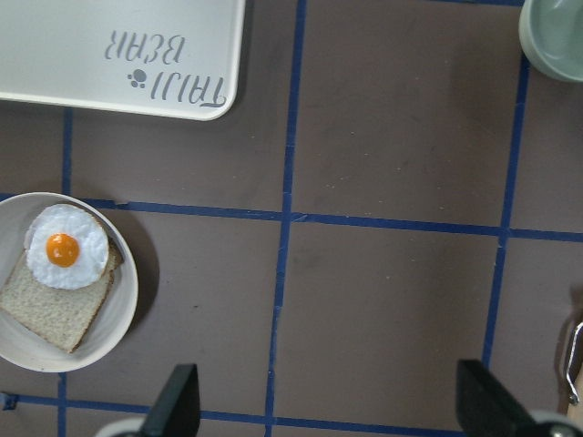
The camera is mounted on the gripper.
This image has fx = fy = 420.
Camera distance of the bread at [57, 314] (cm)? 46.8
Right or left: which way to slide the gripper toward the bread at [57, 314]? left
